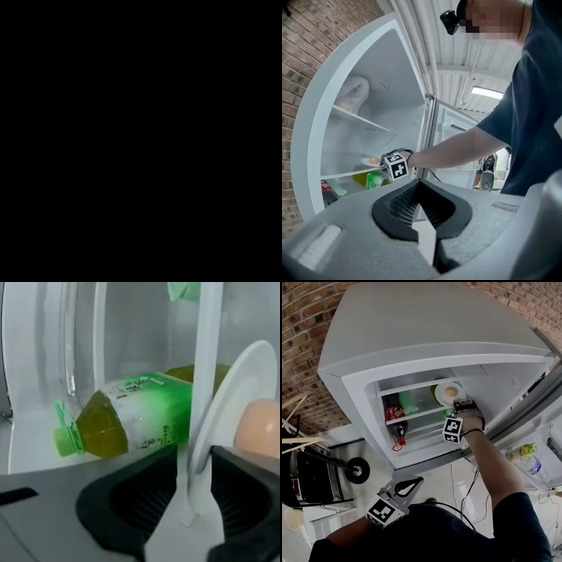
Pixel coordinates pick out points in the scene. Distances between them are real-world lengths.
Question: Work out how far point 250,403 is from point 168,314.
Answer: Around 37.0 cm

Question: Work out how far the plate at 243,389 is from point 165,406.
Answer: Around 8.5 cm

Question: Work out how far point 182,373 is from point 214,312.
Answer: Around 17.5 cm

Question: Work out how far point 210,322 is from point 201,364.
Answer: Around 2.7 cm

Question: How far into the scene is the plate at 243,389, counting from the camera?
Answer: Around 10.8 cm

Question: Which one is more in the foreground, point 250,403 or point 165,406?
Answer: Point 250,403

